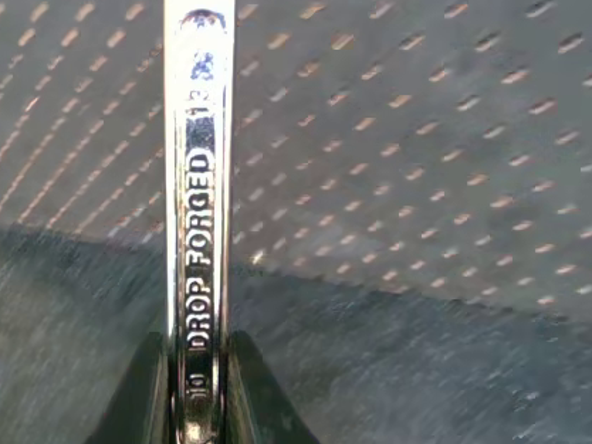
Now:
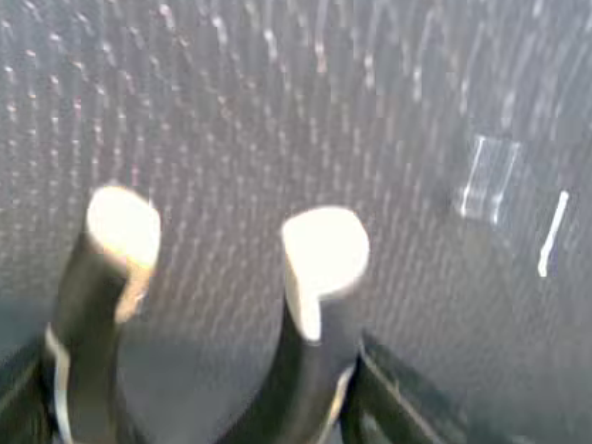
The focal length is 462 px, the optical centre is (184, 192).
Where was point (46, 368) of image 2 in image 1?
on the gripper
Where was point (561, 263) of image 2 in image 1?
out of view
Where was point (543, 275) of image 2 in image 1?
out of view
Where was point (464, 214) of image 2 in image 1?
out of view
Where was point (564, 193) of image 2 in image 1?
out of view
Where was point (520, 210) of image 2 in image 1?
out of view
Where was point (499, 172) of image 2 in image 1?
out of view
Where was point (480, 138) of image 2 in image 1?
out of view
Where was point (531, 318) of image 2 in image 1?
out of view
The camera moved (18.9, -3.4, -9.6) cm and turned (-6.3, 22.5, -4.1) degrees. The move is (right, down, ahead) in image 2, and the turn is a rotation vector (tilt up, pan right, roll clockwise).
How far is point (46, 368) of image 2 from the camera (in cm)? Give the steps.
In image 1: it moves with the camera, so can't triangulate
Estimated depth ≈ 8.8 cm
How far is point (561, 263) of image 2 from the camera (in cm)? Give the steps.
In image 1: out of view, so can't triangulate
Estimated depth ≈ 32.5 cm
